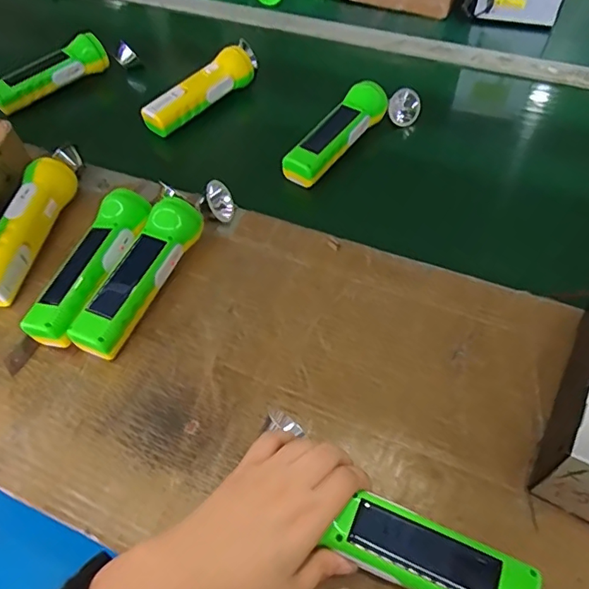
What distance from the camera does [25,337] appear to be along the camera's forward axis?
18.20 inches

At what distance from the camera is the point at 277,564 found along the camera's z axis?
28.1cm

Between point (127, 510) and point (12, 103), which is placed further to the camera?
point (12, 103)

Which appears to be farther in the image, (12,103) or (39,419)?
(12,103)

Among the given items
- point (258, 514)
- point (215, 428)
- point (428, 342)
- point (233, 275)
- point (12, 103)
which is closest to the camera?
point (258, 514)

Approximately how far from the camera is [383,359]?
17.15 inches

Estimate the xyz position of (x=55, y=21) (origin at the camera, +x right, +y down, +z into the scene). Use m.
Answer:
(-0.497, -0.568, 1.048)

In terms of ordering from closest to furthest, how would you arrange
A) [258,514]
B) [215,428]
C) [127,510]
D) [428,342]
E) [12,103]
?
[258,514] < [127,510] < [215,428] < [428,342] < [12,103]

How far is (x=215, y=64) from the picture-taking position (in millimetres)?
666

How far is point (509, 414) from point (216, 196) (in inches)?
13.70

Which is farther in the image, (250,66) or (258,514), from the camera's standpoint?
(250,66)

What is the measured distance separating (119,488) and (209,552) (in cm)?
12.9

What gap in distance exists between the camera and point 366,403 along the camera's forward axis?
1.355 feet

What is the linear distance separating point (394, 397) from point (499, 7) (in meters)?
0.674

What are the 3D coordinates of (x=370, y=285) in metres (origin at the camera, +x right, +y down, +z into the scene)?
(0.073, -0.009, 0.483)

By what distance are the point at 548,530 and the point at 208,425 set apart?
0.259 metres

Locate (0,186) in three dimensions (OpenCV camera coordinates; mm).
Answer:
(-309, -114, 528)

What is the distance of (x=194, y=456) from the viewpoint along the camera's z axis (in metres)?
0.387

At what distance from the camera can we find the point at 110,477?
38.2cm

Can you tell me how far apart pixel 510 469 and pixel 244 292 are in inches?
10.68

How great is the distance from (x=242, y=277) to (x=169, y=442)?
17.1cm

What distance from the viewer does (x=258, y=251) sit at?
512 millimetres

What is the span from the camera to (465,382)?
421 mm
